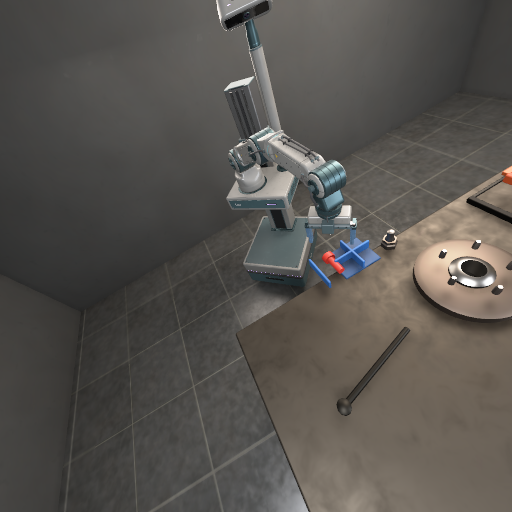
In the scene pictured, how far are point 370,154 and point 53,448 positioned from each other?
3.446 metres

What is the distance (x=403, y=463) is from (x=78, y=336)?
2.534m

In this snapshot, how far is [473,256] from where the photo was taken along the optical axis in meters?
0.670

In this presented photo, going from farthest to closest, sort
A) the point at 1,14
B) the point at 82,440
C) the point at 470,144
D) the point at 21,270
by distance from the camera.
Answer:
the point at 470,144 > the point at 21,270 > the point at 82,440 > the point at 1,14

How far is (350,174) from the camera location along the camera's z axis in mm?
2274

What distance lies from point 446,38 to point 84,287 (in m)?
3.973

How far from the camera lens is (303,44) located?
5.412ft

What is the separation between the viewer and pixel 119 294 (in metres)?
2.281

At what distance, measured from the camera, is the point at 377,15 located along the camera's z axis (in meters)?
1.729

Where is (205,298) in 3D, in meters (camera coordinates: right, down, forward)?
(-0.417, 0.351, 1.920)

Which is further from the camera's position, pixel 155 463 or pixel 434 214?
pixel 155 463

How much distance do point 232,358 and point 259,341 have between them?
0.908 m

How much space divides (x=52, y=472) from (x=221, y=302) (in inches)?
55.70

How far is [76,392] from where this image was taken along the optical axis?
1.768 metres

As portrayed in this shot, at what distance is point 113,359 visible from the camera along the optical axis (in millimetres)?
1843

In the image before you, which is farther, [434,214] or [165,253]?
[165,253]

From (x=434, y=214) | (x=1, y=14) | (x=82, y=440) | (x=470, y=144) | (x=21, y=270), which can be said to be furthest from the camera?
(x=470, y=144)

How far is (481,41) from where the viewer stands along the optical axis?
7.130 feet

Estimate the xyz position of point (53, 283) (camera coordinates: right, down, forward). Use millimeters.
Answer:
(-1742, 237, 2000)

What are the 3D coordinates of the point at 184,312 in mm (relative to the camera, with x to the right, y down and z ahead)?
(-585, 462, 1901)

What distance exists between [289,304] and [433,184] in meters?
1.871

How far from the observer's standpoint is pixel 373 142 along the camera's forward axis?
2.462 metres

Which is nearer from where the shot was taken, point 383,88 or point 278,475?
point 278,475
